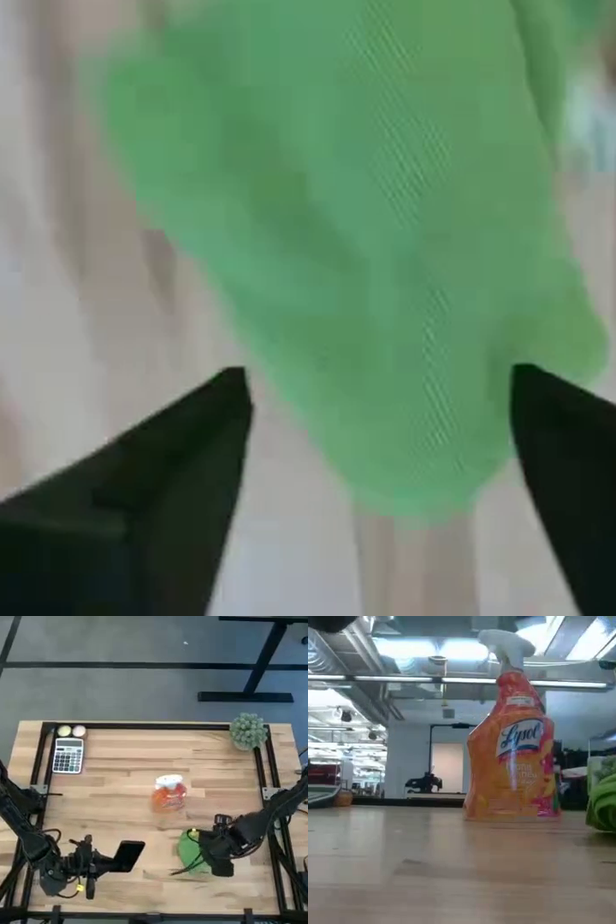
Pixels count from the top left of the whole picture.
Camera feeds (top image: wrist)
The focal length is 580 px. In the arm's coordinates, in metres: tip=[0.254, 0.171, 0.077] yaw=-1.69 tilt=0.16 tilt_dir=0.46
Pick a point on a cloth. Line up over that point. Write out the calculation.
Cloth: pixel (355, 241)
Going straight down, the gripper lands at: (393, 353)
Error right in the picture ≈ -0.009 m
Error up in the picture ≈ 0.025 m
Picture right, in the arm's axes = (cos(yaw), sin(yaw)) = (cos(-1.69), sin(-1.69)) = (-0.119, -0.993)
Picture up, in the arm's axes = (-sin(yaw), cos(yaw)) = (0.993, -0.119)
Move = error right · picture right + error up · picture up = -0.009 · (-0.119, -0.993) + 0.025 · (0.993, -0.119) = (0.026, 0.006) m
New position = tip + move = (0.254, 0.171) + (0.026, 0.006) = (0.280, 0.177) m
Length of the move = √(0.026² + 0.006²) = 0.027 m
Lined up to begin with (within 0.02 m)? 0.027 ≥ 0.02, so no
